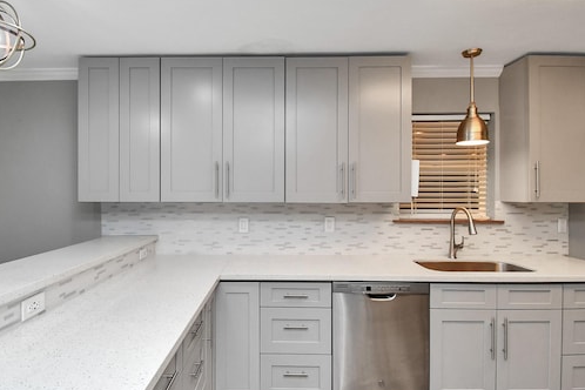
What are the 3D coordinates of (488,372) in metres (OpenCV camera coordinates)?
(1.18, 1.08, 2.28)

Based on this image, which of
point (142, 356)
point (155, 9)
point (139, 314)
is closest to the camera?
point (142, 356)

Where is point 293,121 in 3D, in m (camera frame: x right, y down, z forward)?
(0.00, -0.51, 2.45)

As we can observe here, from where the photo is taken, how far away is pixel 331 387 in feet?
7.32

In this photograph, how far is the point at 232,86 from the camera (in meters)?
2.41

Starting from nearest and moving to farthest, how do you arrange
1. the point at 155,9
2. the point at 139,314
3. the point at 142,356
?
1. the point at 142,356
2. the point at 139,314
3. the point at 155,9

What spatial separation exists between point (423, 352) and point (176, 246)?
1.87m

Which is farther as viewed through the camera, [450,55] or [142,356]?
[450,55]

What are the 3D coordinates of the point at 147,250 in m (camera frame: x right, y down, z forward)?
(-1.07, 0.41, 2.55)

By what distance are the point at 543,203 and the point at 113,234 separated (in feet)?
11.1

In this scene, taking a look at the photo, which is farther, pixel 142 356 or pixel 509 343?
pixel 509 343

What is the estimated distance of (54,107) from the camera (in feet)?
8.72

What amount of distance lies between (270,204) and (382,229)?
897 mm

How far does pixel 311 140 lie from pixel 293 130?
0.15 metres

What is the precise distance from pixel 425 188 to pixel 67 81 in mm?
2967

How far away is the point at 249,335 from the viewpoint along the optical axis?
2.19 meters

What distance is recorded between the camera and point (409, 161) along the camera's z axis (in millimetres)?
2499

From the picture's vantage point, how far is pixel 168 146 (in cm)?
240

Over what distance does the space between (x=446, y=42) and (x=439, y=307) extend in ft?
5.44

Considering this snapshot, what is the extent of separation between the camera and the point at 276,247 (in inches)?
110

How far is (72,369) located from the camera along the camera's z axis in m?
1.01

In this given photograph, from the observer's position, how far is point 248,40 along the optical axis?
7.20 ft

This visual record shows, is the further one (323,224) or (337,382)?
(323,224)
